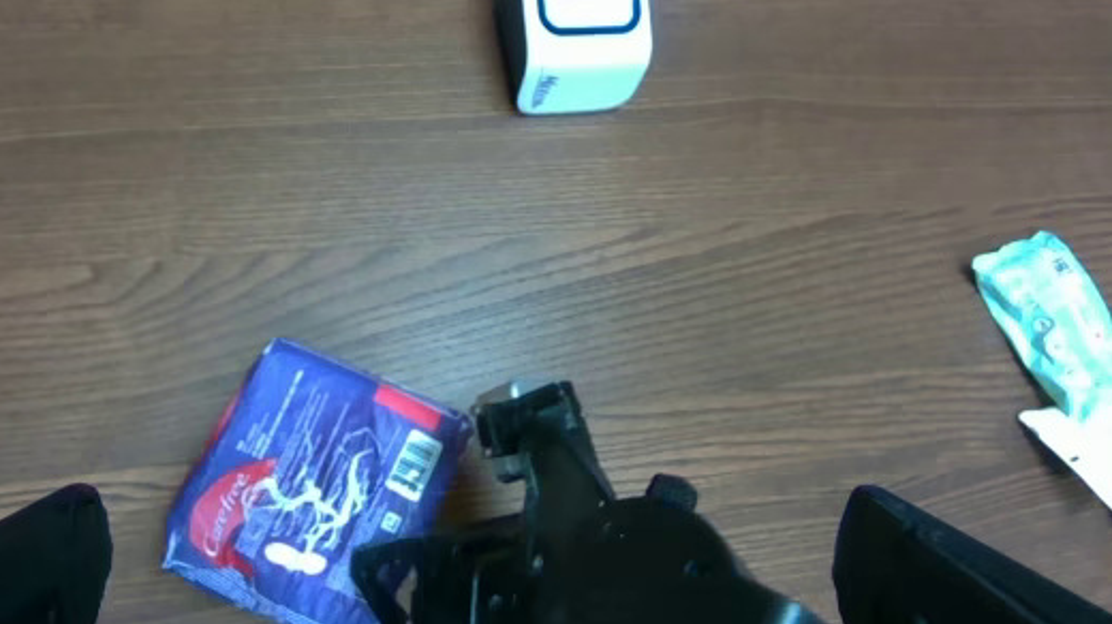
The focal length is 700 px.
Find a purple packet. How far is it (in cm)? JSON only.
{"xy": [321, 473], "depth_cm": 34.5}
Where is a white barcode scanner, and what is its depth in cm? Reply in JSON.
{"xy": [574, 20], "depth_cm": 45.0}
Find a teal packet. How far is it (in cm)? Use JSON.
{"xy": [1044, 300], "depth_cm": 50.4}
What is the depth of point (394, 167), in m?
0.470
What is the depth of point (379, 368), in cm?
42.8
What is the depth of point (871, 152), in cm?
54.8
